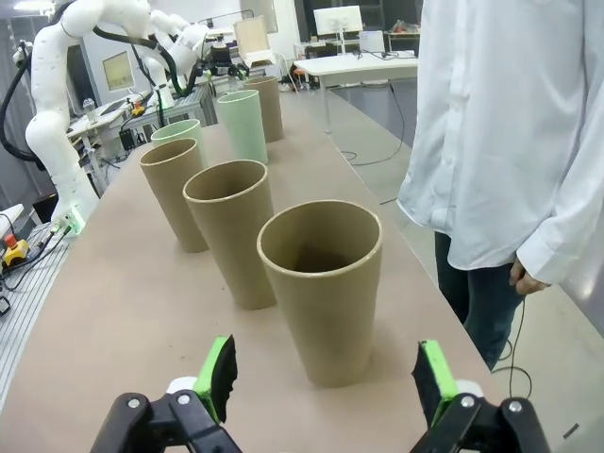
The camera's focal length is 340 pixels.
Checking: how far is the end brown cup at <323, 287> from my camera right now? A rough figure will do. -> 8 inches
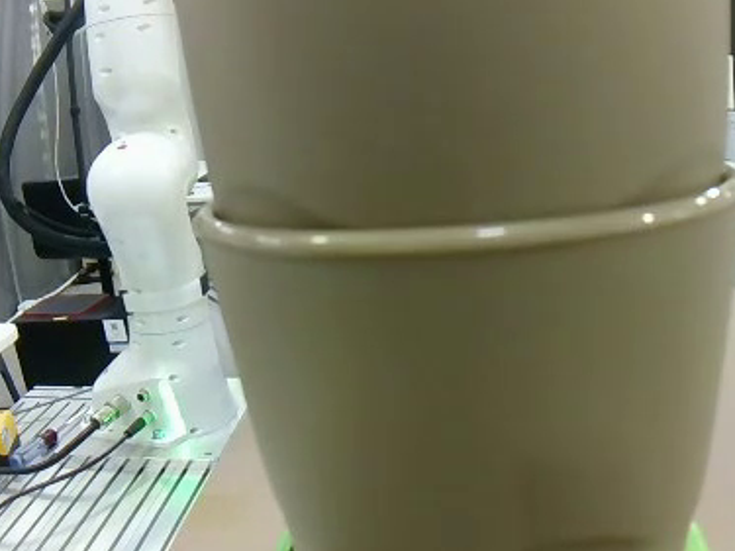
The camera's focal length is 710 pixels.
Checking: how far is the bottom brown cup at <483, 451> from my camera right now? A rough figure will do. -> 3 inches
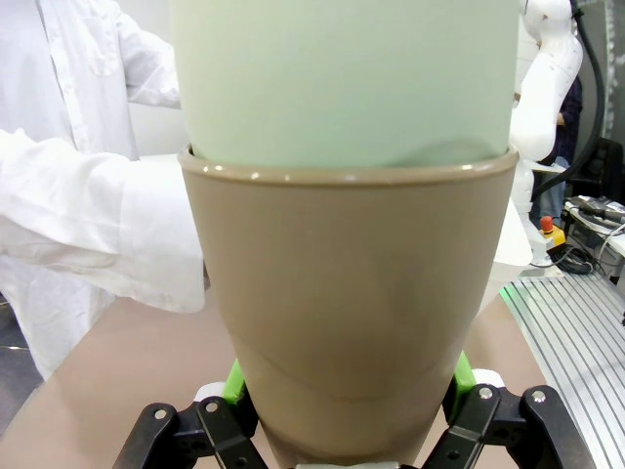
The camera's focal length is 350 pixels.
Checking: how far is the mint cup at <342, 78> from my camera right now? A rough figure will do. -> 2 inches
